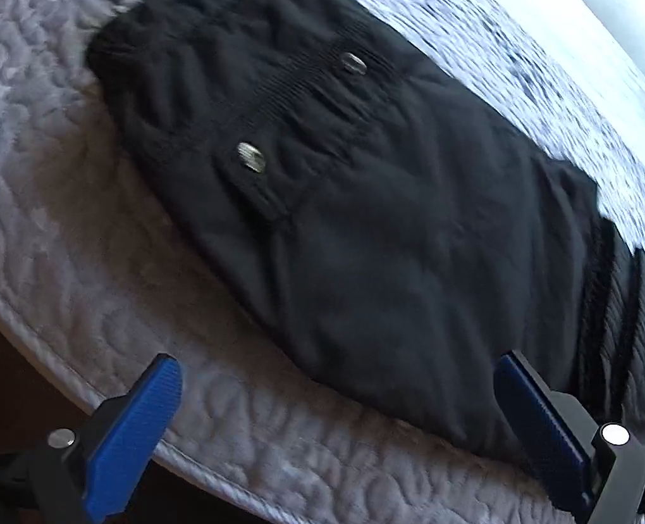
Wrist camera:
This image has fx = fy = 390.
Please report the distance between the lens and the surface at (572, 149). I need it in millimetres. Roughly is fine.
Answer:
399
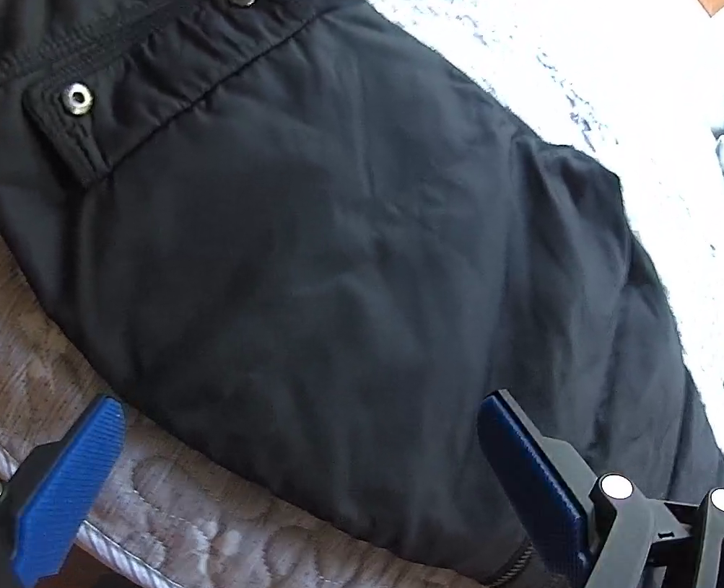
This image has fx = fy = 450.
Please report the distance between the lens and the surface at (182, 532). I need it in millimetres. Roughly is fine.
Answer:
149
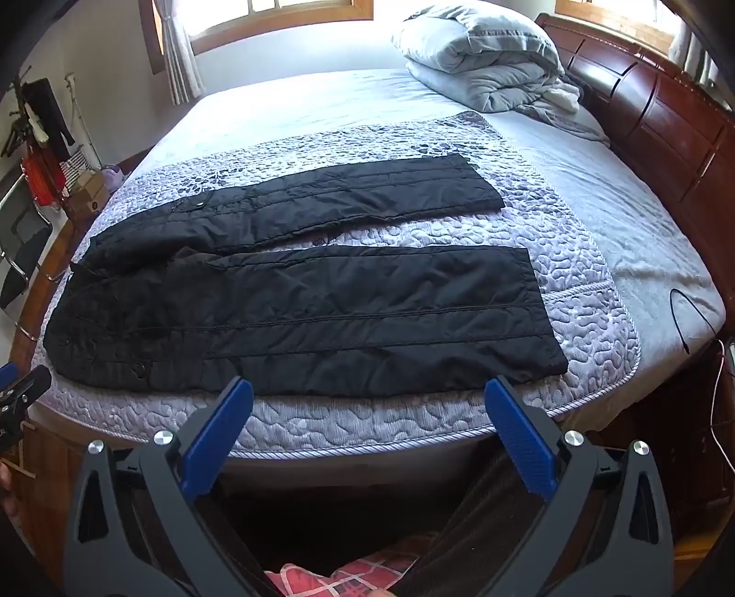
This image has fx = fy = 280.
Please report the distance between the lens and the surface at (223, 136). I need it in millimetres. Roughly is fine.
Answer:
762
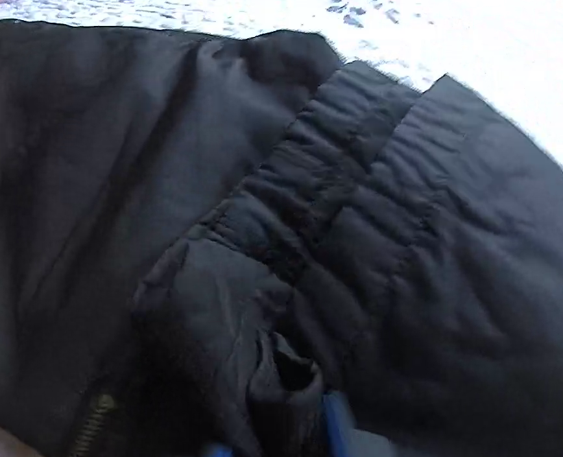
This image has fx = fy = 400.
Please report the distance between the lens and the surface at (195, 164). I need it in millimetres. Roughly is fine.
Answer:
180
